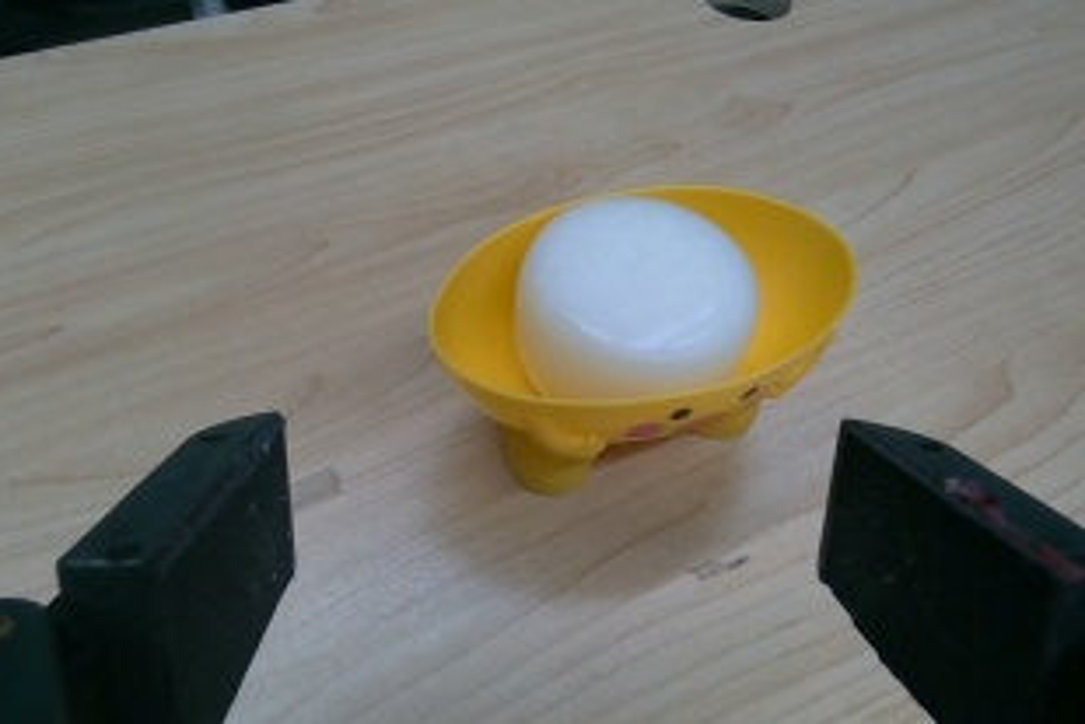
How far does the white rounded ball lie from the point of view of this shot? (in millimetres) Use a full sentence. The camera sees the white rounded ball at a depth of 195 mm.
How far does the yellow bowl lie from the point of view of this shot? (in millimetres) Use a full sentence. The camera sees the yellow bowl at a depth of 228 mm.
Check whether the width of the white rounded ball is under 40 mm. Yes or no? No.
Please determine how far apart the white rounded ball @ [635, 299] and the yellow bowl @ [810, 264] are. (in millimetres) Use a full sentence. Between the white rounded ball and the yellow bowl, the distance is 70 mm.
